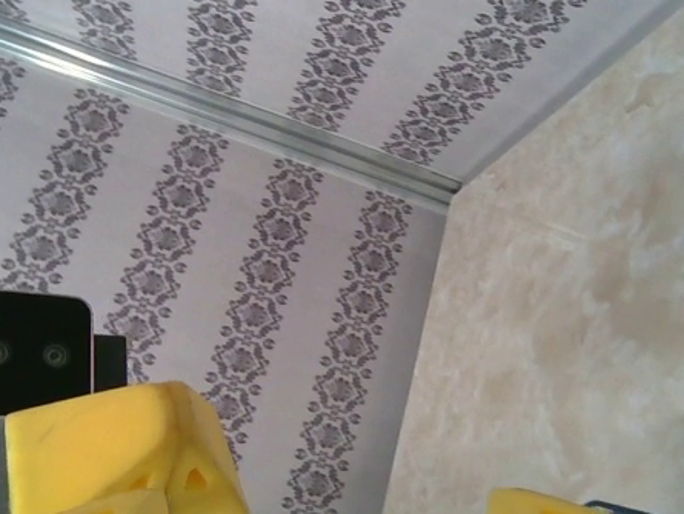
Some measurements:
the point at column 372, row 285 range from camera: 32.1 in
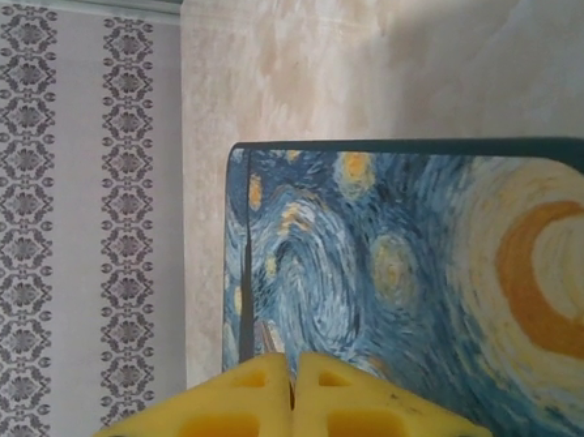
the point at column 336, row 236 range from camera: 5.1 in
